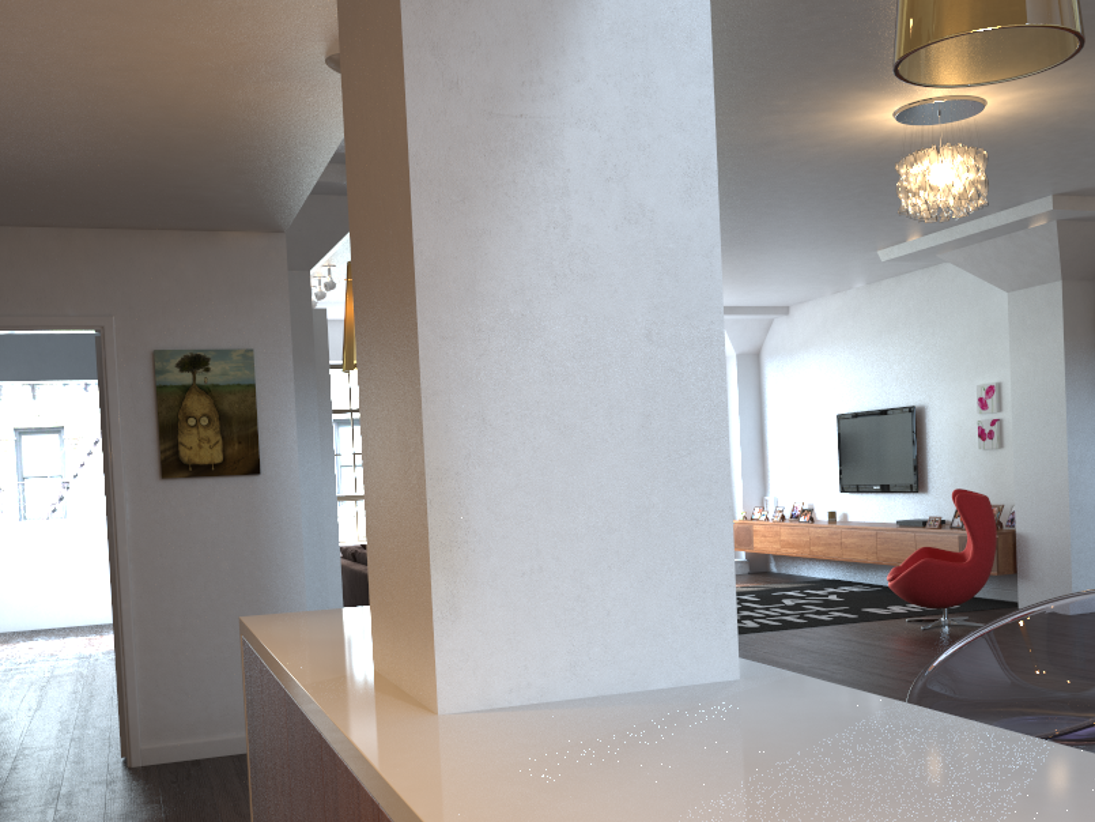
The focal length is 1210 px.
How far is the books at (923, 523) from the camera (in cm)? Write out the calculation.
Opposite edges: (895, 522), (944, 522)
True size ~ 45.3 cm
Apparent size = 944 - 895 = 49 px
Distance = focal length * true size / apparent size = 1210 * 45.3 / 49 = 1118.6 cm
